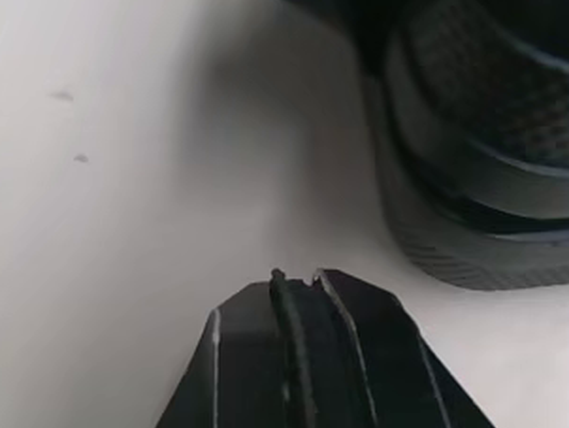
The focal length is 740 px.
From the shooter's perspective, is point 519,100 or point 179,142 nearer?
point 519,100

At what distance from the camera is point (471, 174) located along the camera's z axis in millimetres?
69

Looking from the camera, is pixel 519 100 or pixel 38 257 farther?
pixel 38 257

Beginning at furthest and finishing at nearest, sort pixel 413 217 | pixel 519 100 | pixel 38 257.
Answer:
pixel 38 257 → pixel 413 217 → pixel 519 100

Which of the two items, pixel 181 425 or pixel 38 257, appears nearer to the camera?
pixel 181 425

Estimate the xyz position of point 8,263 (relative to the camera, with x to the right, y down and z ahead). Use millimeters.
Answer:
(-41, 7, 108)

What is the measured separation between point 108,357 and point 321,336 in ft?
0.133

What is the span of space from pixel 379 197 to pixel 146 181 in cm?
3.5

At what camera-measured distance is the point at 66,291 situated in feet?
0.346

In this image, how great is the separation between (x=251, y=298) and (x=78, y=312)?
3.4cm

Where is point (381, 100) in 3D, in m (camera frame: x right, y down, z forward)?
(0.011, -0.012, 0.082)

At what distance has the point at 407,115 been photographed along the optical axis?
72 mm

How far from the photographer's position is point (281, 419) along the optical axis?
64mm

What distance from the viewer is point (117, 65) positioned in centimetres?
12.0

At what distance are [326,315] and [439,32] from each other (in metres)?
0.030

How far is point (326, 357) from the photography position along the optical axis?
70mm

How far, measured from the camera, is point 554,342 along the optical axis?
9.7 cm

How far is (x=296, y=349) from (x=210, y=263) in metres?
0.037

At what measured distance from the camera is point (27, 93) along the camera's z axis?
119 mm

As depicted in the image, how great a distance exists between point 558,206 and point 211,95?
60 mm

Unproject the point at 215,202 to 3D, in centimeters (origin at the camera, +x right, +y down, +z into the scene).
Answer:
(-1.0, -0.2, 10.9)

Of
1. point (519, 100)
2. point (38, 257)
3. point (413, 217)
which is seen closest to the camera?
point (519, 100)

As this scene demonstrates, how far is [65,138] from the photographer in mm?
115
